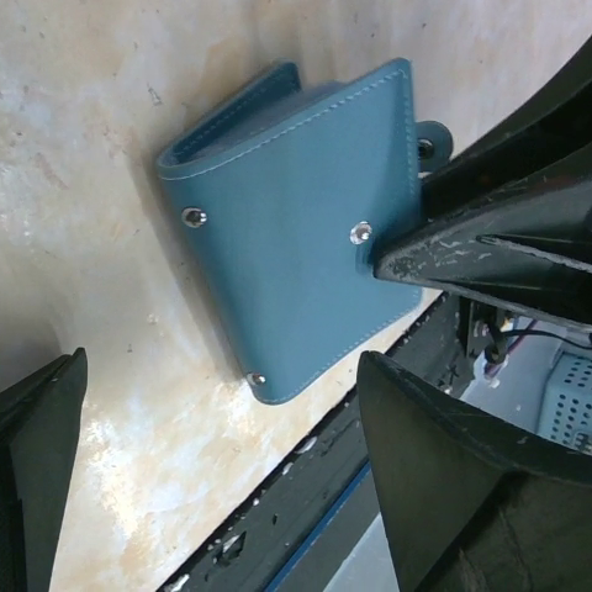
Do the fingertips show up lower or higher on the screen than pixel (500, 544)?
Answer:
In the camera image, the fingertips appear higher than pixel (500, 544).
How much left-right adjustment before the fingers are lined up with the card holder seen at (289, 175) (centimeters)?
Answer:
Best guess: 2.1 cm to the right.
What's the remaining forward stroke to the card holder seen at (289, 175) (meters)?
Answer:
It's 0.049 m.
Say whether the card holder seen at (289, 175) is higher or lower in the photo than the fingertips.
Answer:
In the photo, the card holder seen at (289, 175) appears higher than the fingertips.
